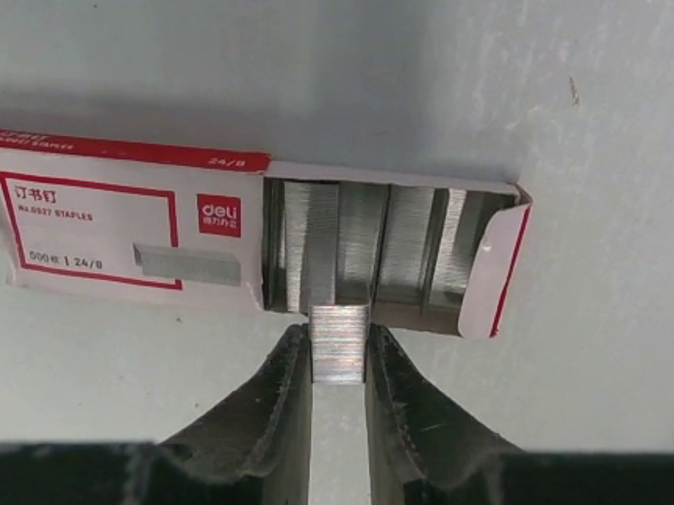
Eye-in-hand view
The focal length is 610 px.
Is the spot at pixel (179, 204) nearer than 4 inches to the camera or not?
Nope.
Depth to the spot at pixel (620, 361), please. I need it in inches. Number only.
6.3
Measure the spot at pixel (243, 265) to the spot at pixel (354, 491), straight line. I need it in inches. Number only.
3.9
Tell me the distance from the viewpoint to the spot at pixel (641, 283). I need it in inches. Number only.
5.8
